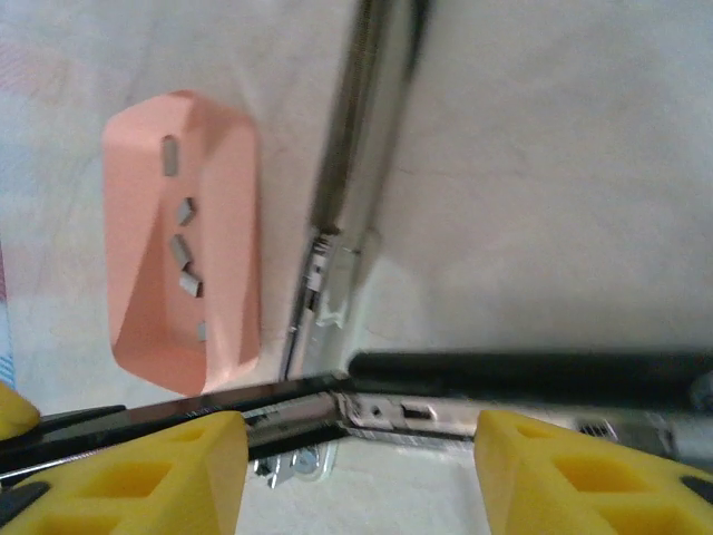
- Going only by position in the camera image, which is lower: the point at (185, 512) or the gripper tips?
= the point at (185, 512)
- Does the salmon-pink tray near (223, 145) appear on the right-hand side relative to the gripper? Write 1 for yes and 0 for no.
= 0
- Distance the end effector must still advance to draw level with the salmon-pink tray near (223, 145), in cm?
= 18.5
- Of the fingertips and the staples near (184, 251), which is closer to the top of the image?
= the staples near (184, 251)
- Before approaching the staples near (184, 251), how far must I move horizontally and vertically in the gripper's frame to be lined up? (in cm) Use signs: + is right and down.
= (-12.7, 6.0)
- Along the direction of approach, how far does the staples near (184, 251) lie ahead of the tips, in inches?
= 9.0
